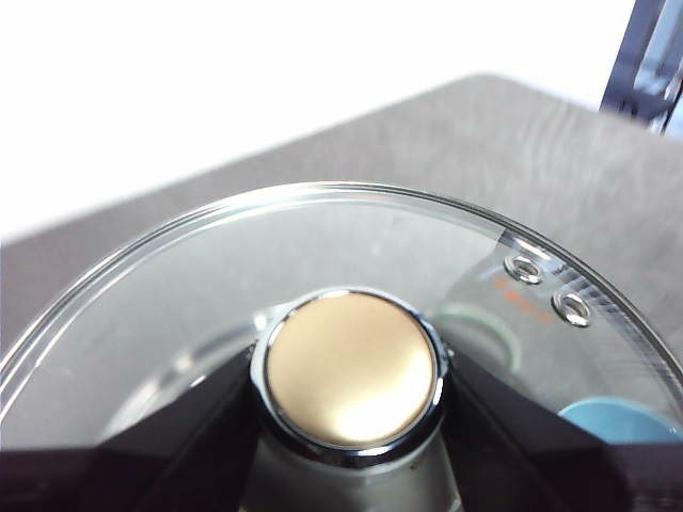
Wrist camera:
Is the gap between the camera and the spot at pixel column 349, row 365 smaller than 67 millimetres? (Y/N) Answer: N
Ranking the spot at pixel column 386, row 148 and the spot at pixel column 4, row 441 by distance from the camera, which comes out farther? Answer: The spot at pixel column 386, row 148, by depth.
Work out which of the spot at pixel column 477, row 202 and the spot at pixel column 553, row 398 is closer to the camera. Answer: The spot at pixel column 553, row 398 is closest.
